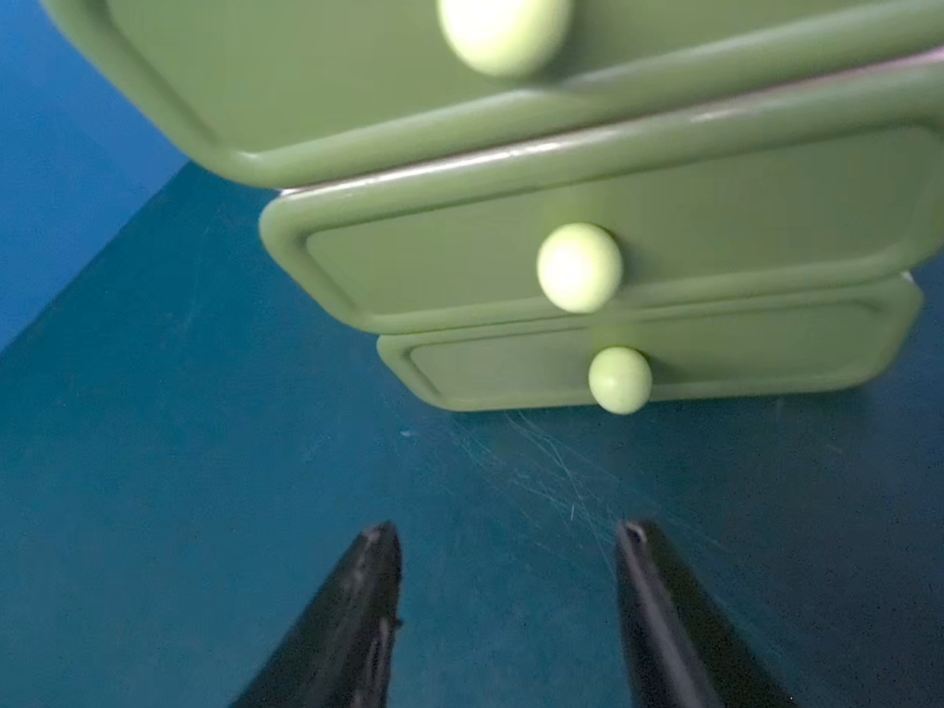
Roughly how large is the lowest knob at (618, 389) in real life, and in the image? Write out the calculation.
Real size ≈ 2.4 cm
Edges: (616, 413), (624, 347)
Size in pixels = √((624 − 616)² + (413 − 347)²) = 66 px
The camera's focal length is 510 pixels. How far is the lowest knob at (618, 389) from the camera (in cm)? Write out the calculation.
Distance from the camera = focal length × real size ÷ size in pixels = 510 × 2.4 ÷ 66 = 18.5 cm
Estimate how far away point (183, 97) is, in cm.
11.9
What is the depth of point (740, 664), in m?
0.069
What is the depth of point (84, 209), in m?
0.488
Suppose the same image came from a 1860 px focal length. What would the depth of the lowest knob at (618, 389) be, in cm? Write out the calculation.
Distance from the camera = focal length × real size ÷ size in pixels = 1860 × 2.4 ÷ 66 = 67.6 cm
